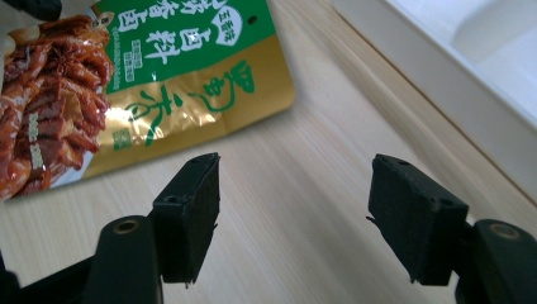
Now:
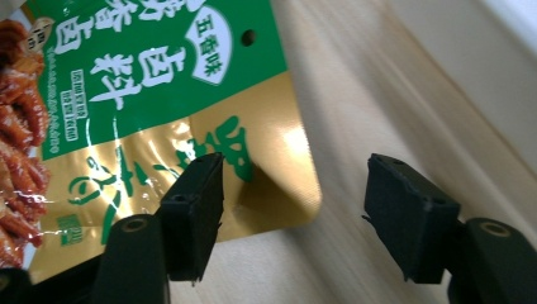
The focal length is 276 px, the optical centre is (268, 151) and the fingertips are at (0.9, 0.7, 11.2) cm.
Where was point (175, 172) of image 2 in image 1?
[203, 98]
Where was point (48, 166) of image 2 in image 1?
[110, 97]
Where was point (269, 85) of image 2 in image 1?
[264, 44]
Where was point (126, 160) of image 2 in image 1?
[167, 92]
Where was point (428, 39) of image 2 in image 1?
[354, 21]
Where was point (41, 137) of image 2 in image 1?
[107, 80]
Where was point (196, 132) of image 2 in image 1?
[217, 73]
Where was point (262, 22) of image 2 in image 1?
[261, 10]
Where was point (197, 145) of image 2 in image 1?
[217, 81]
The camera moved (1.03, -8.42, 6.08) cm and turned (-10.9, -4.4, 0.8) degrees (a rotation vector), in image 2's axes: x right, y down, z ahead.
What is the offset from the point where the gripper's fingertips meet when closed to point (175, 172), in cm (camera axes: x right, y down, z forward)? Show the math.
Same point in image 1: (203, 98)
Lens distortion: small
Corrected for the turn = (203, 98) rotated by (10.9, 4.4, -0.8) degrees = (221, 43)
Shift in y = 43 - 172 = -129 px
Pixels from centre = 43 - 151 = -108 px
Depth = (focal length · move down - pixels from centre · move ahead) / shift = (276 · (-8.42) - (-108) · 6.08) / (-129) = (-2323.92 - (-656.64)) / (-129) = -1667.28 / (-129) = 12.9 cm
Right of the camera = (x - centre x) · depth / focal length = (175 - 268) · 12.9 / 276 = -4.3 cm
Down from the camera = (y - centre y) · depth / focal length = (172 - 151) · 12.9 / 276 = 1.0 cm
Offset = (right, down, depth) - fingertips = (-4.3, 1.0, 12.9) - (0.9, 0.7, 11.2) = (-5.2, 0.3, 1.7) cm
Between the fingers? no
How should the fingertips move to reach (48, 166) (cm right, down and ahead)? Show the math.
Same point in image 1: (110, 97)
Lens distortion: small
Corrected for the turn = (110, 97) rotated by (10.9, 4.4, -0.8) degrees = (128, 45)
Shift in y = 45 - 166 = -121 px
Pixels from centre = 45 - 151 = -106 px
Depth = (focal length · move down - pixels from centre · move ahead) / shift = (276 · (-8.42) - (-106) · 6.08) / (-121) = (-2323.92 - (-644.48)) / (-121) = -1679.44 / (-121) = 13.9 cm
Right of the camera = (x - centre x) · depth / focal length = (48 - 268) · 13.9 / 276 = -11.1 cm
Down from the camera = (y - centre y) · depth / focal length = (166 - 151) · 13.9 / 276 = 0.8 cm
Offset = (right, down, depth) - fingertips = (-11.1, 0.8, 13.9) - (0.9, 0.7, 11.2) = (-12.0, 0.1, 2.7) cm
Between the fingers? no
